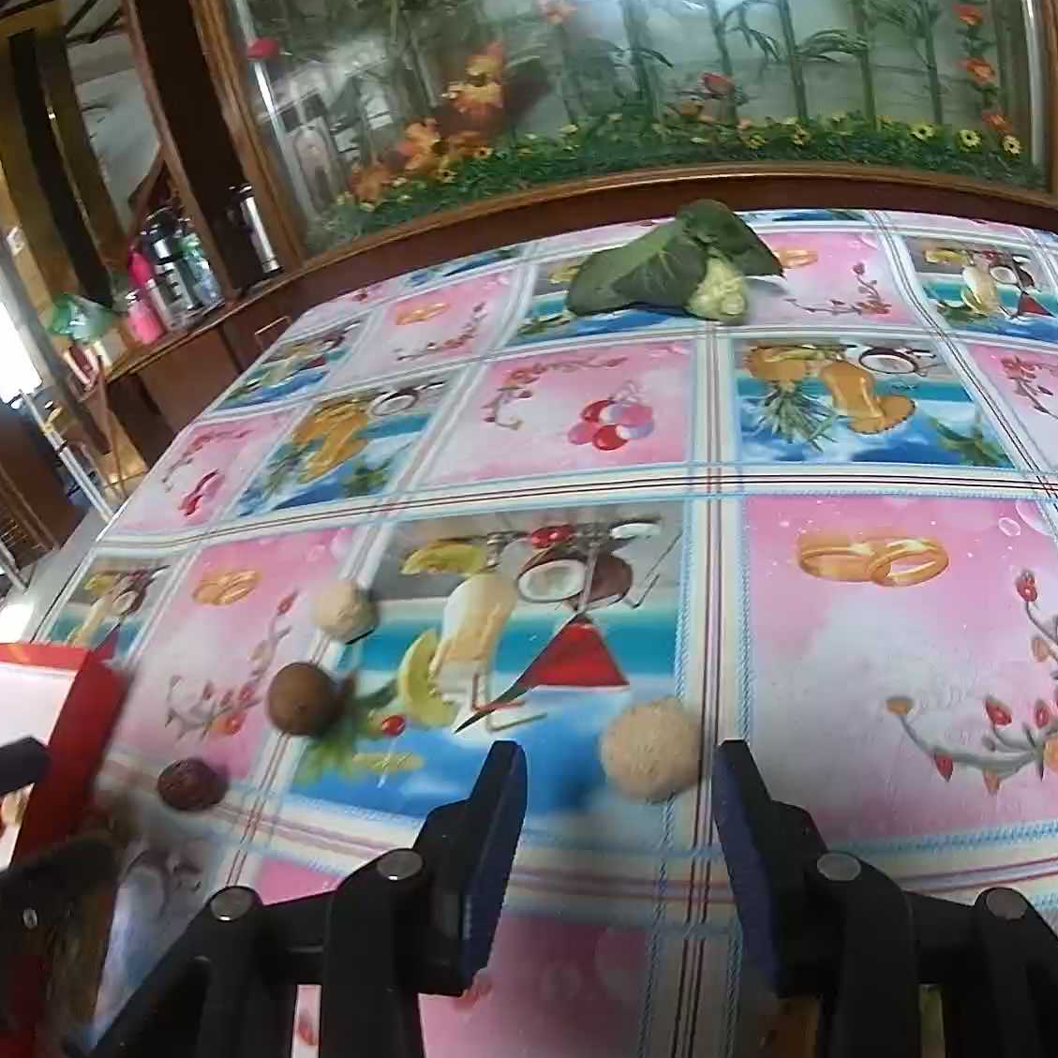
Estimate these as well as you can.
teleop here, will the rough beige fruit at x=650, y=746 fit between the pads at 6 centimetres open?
Yes

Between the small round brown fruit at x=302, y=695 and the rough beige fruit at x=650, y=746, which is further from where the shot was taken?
small round brown fruit

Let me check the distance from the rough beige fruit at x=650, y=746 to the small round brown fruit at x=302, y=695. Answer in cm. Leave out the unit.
11.3

